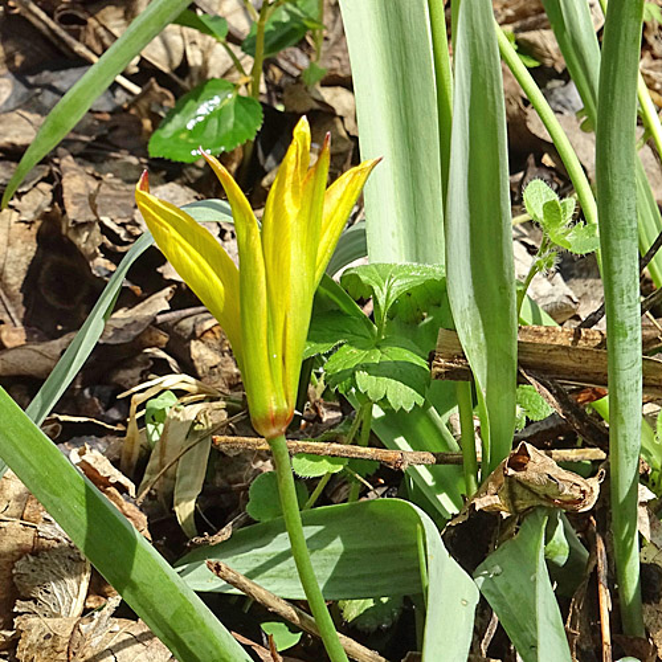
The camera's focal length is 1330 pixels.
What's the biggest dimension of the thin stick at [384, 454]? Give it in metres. 0.078 metres
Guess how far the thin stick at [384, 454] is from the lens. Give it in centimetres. 26.1 centimetres
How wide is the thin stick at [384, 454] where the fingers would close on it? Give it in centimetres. 0.3 centimetres
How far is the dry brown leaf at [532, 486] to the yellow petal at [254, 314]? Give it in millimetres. 72 millimetres
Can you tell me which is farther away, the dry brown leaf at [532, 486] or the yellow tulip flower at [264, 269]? The dry brown leaf
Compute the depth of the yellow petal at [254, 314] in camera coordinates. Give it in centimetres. 20.3 centimetres
